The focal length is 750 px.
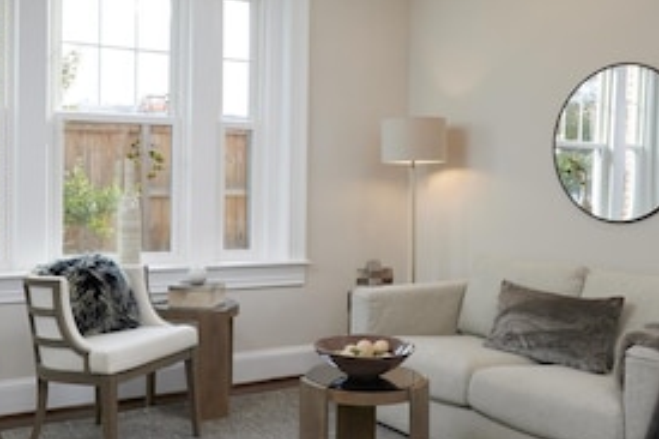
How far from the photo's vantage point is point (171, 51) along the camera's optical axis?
425cm

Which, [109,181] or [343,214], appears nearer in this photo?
[109,181]

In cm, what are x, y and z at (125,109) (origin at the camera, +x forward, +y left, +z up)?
(410, 115, 62)

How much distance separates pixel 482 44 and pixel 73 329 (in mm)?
2825

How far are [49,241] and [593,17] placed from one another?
3.01 metres

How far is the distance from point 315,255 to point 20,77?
2026 millimetres

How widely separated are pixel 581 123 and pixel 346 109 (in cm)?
149

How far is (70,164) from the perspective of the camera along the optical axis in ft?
12.9

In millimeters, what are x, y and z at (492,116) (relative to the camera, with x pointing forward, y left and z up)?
(4380, -930, 602)

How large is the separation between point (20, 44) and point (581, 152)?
2.91m

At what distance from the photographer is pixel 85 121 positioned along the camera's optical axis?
3.96m

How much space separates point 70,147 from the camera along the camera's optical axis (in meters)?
3.94

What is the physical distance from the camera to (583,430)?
273 centimetres

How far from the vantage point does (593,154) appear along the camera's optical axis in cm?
382

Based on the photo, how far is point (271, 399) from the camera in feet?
13.5

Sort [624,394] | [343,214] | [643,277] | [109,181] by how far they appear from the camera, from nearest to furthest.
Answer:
1. [624,394]
2. [643,277]
3. [109,181]
4. [343,214]

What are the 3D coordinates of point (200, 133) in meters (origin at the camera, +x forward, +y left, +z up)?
(4.27, 0.76, 0.50)

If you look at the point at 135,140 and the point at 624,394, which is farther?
the point at 135,140

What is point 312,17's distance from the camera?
4.59 metres

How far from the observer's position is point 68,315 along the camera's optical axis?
10.0 feet

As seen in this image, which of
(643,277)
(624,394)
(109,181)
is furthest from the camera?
(109,181)

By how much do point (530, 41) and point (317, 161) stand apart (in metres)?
1.43
